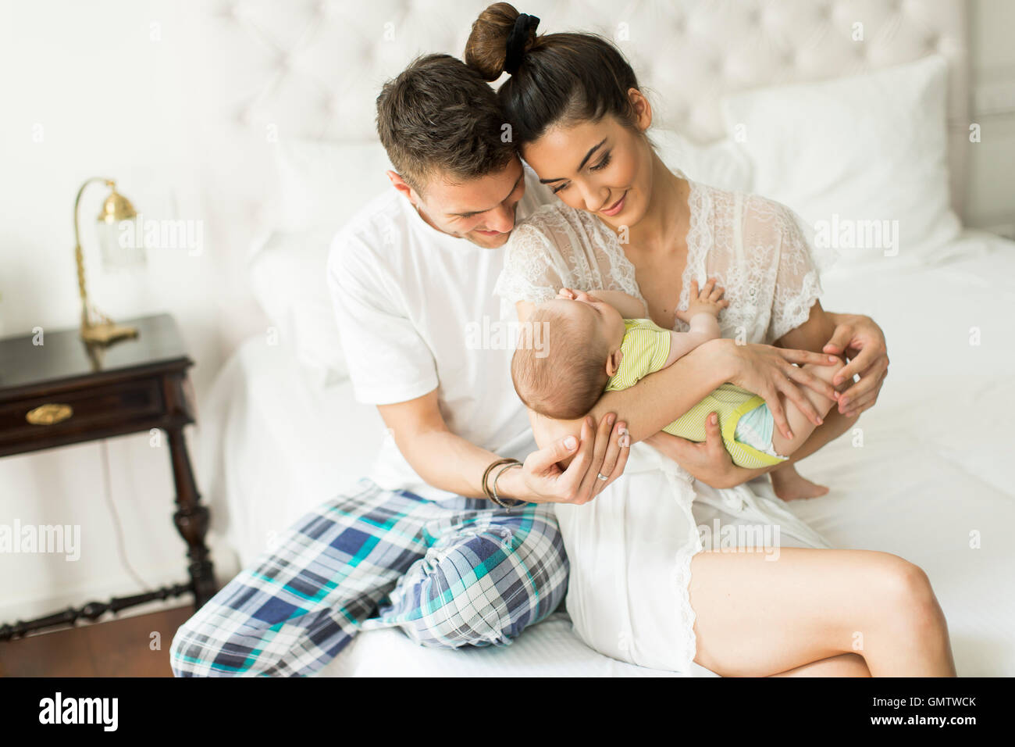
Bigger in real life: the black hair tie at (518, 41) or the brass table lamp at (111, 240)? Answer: brass table lamp
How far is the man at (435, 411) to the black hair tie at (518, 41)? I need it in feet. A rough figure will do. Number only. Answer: 2
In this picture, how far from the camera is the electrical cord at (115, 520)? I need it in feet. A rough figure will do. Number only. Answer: 8
